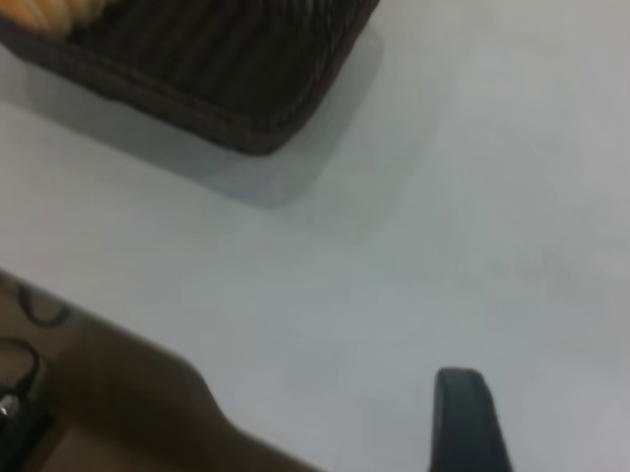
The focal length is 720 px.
Of the spot at (472,358) and the basket @ (274,81), the one farther from the camera is the basket @ (274,81).
The segment joining the spot at (24,344) and the basket @ (274,81) has a length of 1.057 m.
As the crow flies, the spot at (411,351) to the spot at (472,358) is 0.041 m.
Of the spot at (93,427) and the spot at (484,127), the camera is farther from the spot at (93,427).
The depth of the spot at (24,344) is 1.423 m.
A straight line from the spot at (93,427) to the spot at (220,238) would be 0.964 m long.
Of the spot at (220,238) and the spot at (74,362), the one farther from the camera is the spot at (74,362).
Seen from the camera, the spot at (411,351) lies at a depth of 0.494 m.
